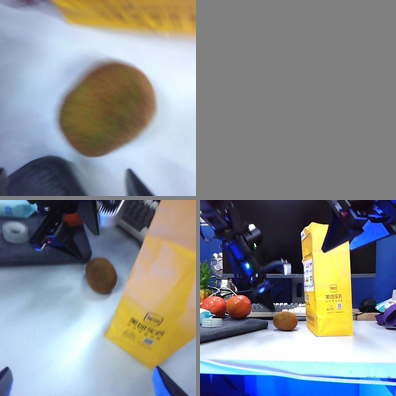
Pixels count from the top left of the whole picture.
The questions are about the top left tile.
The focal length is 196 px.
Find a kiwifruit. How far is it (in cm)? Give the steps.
Pixel: (108, 109)
Edges: (80, 82), (135, 137)
Apparent size = √((135 − 80)² + (137 − 82)²) = 78 px
Actual size ≈ 5.0 cm
Depth = focal length × actual size / apparent size = 196 × 5.0 / 78 = 12.6 cm
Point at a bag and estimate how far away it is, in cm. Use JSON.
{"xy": [137, 9], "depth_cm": 12.8}
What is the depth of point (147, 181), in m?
0.152
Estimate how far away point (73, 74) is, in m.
0.178
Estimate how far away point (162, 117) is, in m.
0.154
